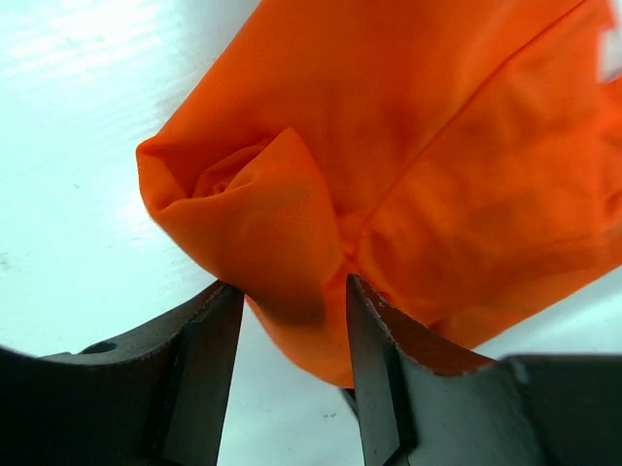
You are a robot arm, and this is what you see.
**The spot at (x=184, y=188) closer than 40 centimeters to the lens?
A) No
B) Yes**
B) Yes

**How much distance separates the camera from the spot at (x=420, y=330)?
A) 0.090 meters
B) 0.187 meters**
A) 0.090 meters

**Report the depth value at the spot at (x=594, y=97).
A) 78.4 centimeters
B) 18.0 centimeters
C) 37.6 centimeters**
B) 18.0 centimeters

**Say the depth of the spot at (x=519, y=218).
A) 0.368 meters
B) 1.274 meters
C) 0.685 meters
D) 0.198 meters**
D) 0.198 meters

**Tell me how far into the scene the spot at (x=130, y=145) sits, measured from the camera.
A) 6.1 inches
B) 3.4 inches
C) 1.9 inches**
A) 6.1 inches

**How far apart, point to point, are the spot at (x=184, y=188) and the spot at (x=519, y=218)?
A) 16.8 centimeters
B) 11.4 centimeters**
A) 16.8 centimeters

